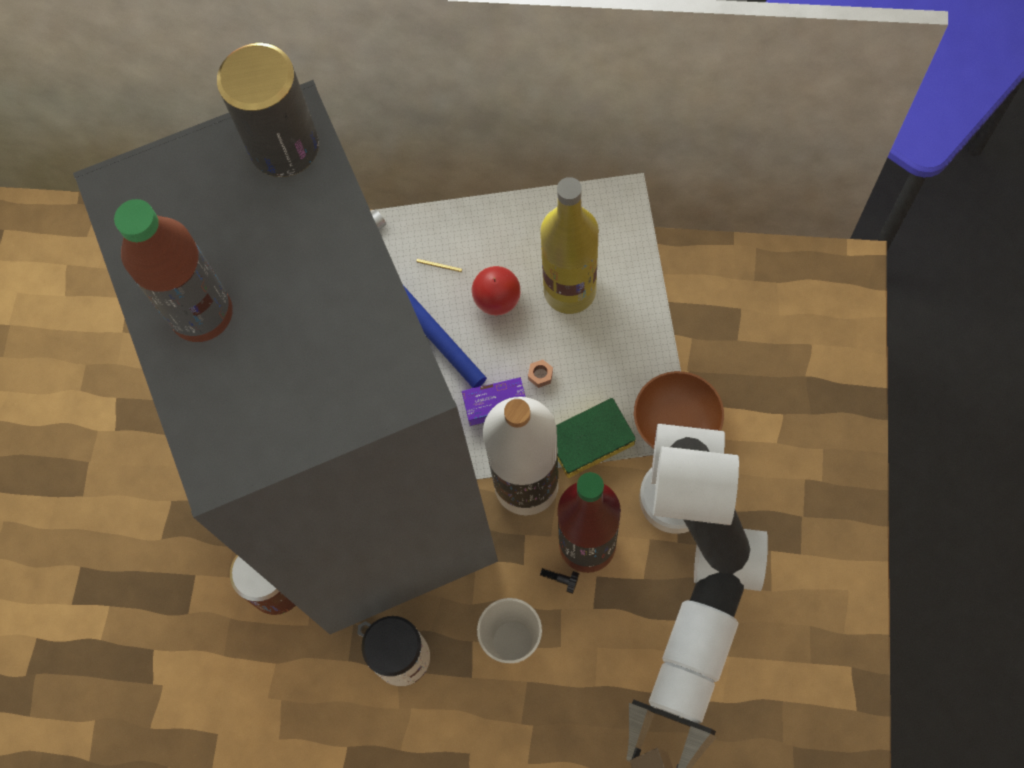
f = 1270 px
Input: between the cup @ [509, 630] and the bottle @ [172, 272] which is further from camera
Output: cup
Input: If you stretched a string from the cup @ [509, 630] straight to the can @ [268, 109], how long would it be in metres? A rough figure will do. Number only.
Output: 0.8
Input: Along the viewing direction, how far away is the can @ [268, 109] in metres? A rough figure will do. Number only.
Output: 1.1
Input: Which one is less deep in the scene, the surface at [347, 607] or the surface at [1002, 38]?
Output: surface at [347, 607]
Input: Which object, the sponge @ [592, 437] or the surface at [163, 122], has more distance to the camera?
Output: surface at [163, 122]
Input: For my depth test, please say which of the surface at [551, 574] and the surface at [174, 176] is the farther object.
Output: surface at [551, 574]
